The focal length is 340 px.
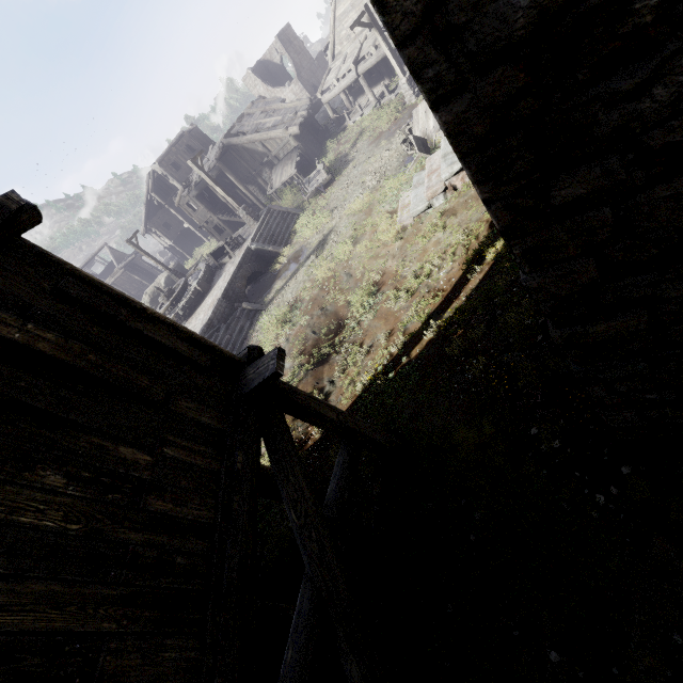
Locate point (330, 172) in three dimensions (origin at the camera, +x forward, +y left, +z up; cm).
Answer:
(2159, 71, 1070)

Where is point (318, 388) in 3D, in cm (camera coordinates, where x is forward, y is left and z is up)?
(1054, 71, -147)

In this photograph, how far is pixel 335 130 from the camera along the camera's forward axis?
1073 inches

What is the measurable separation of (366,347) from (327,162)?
17.7m

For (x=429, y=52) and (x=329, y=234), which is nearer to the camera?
(x=429, y=52)

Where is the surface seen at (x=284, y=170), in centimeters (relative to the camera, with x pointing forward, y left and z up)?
(2559, 428, 1284)

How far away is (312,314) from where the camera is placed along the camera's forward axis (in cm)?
1320

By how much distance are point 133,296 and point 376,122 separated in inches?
1428

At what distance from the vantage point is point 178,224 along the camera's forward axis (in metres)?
40.8

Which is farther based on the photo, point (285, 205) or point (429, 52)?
point (285, 205)

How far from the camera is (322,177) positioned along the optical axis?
67.8 ft

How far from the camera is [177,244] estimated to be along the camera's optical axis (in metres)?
41.1

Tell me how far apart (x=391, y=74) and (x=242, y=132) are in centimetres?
1279

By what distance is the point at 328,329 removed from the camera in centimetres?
1237

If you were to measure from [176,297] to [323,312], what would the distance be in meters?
11.6

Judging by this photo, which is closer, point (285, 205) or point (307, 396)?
point (307, 396)

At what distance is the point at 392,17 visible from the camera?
151 cm

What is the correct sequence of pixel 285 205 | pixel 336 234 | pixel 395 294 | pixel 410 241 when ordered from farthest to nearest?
pixel 285 205, pixel 336 234, pixel 410 241, pixel 395 294

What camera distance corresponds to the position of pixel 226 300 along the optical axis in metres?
17.2

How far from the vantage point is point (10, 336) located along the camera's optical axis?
2523mm

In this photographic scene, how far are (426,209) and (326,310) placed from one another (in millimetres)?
4987

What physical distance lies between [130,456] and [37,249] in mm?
2185

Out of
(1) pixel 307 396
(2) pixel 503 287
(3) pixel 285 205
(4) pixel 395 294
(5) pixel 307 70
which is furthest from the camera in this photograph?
(5) pixel 307 70
